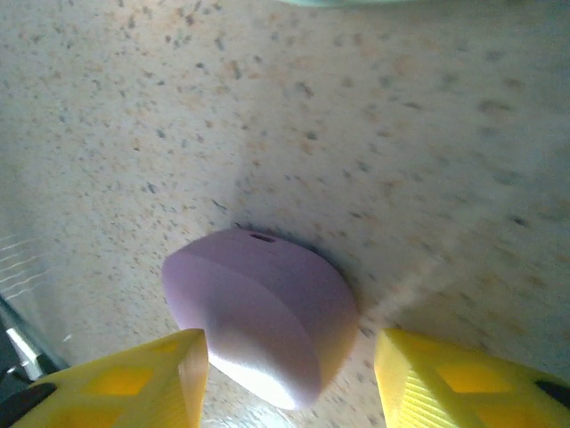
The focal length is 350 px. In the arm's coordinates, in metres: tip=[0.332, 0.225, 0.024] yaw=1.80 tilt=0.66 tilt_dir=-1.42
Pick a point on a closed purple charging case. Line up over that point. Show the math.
Closed purple charging case: pixel (258, 312)
Spot straight below the gripper: (291, 347)
Offset right in the picture ≈ -0.002 m
Offset up in the picture ≈ 0.016 m
Picture right, in the arm's axes = (cos(yaw), sin(yaw)) = (cos(1.80), sin(1.80)) = (-0.227, 0.974)
Picture up, in the arm's axes = (-sin(yaw), cos(yaw)) = (-0.974, -0.227)
Move = offset right × picture right + offset up × picture up = -0.002 × (-0.227, 0.974) + 0.016 × (-0.974, -0.227) = (-0.015, -0.006) m
Goal = tip + move = (0.332, 0.225) + (-0.015, -0.006) = (0.317, 0.219) m
Length of the move = √((-0.015)² + (-0.006)²) = 0.016 m
Lined up already (within 0.02 m)? 0.016 < 0.02, so yes
